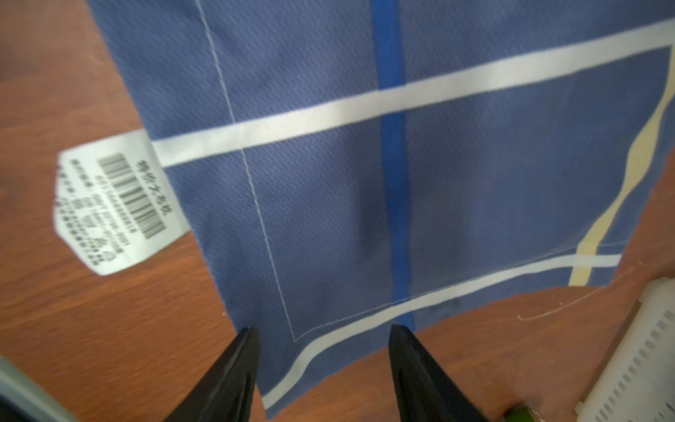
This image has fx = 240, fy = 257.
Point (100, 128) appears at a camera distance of 8 centimetres.
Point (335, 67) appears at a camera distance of 8 centimetres.
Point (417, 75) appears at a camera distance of 8 centimetres.
